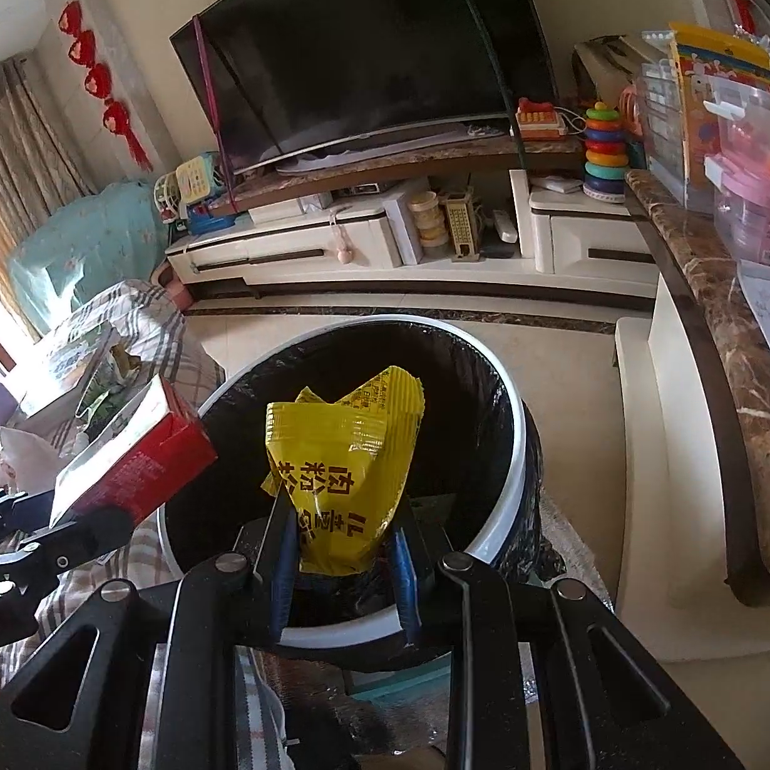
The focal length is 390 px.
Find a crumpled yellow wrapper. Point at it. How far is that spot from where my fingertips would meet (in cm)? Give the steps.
Where the fingertips would meet: at (340, 495), depth ~ 12.9 cm
Crumpled yellow wrapper: at (346, 462), depth ~ 10.6 cm
Ahead = object depth - fingertip depth = 10.6 - 12.9 = -2.3 cm
Right of the fingertips ~ 0.1 cm
Down from the fingertips ~ -1.6 cm
Straight-line distance = sqrt(ahead**2 + right**2 + down**2) = sqrt((-2.3)**2 + 0.1**2 + (-1.6)**2) = 2.8 cm
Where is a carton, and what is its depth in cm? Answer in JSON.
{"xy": [134, 454], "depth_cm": 13.6}
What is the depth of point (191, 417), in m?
0.15
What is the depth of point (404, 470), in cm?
10.5
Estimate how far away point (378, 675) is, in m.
0.28
